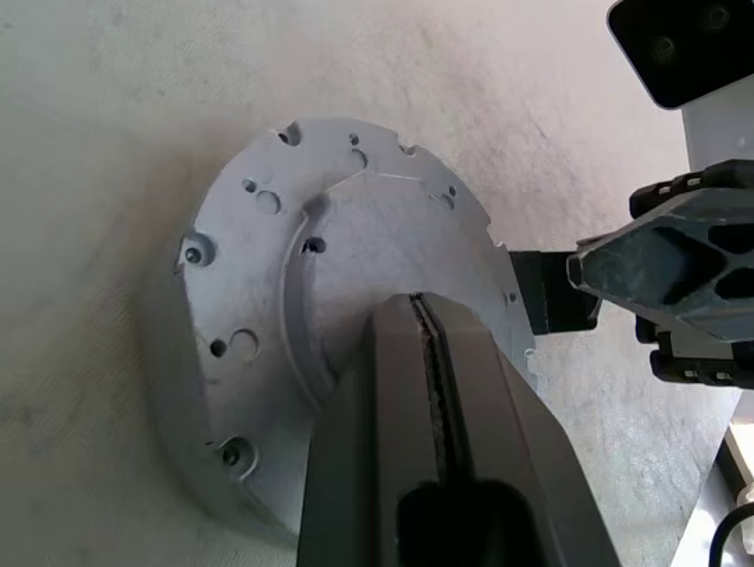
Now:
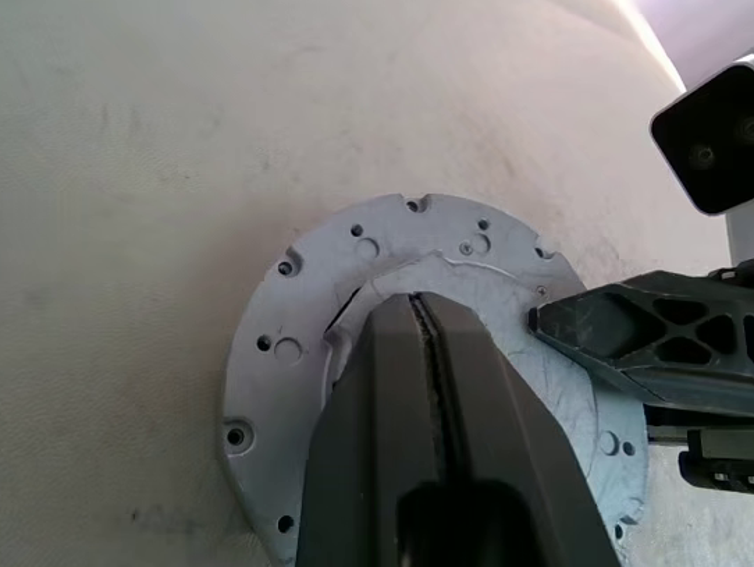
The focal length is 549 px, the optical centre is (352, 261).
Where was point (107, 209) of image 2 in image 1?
out of view
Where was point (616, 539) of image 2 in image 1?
hidden
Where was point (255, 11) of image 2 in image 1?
out of view
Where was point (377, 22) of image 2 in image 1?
out of view
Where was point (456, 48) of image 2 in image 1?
out of view
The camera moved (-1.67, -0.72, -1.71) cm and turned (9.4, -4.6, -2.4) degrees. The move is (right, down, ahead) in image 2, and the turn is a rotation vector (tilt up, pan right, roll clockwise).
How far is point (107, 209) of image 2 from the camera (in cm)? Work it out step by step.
Same point in image 1: out of view, so can't triangulate
Estimated depth ≈ 12.0 cm
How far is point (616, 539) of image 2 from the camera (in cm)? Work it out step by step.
Same point in image 1: hidden, so can't triangulate
Estimated depth ≈ 11.0 cm
